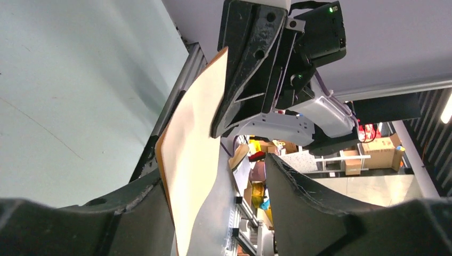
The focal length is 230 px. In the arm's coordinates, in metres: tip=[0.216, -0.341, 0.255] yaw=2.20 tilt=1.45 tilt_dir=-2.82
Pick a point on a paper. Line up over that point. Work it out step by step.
Paper: pixel (187, 149)
Where the gripper would land: (3, 180)
Offset right in the image ≈ -0.021 m, ignoring height (the point only appears right of the landing spot because of the viewpoint)
Offset up in the image ≈ 0.002 m
Image right, in the arm's axes = (cos(yaw), sin(yaw)) = (cos(2.20), sin(2.20)) = (-0.589, 0.808)
Image up, in the arm's axes = (-sin(yaw), cos(yaw)) = (-0.808, -0.589)
Move = offset right × image right + offset up × image up = -0.021 × (-0.589, 0.808) + 0.002 × (-0.808, -0.589) = (0.011, -0.018) m
New position = tip + move = (0.216, -0.341) + (0.011, -0.018) = (0.227, -0.359) m
Length of the move = √(0.011² + (-0.018)²) = 0.021 m
Lined up before the move (within 0.02 m)? 0.021 ≥ 0.02, so no
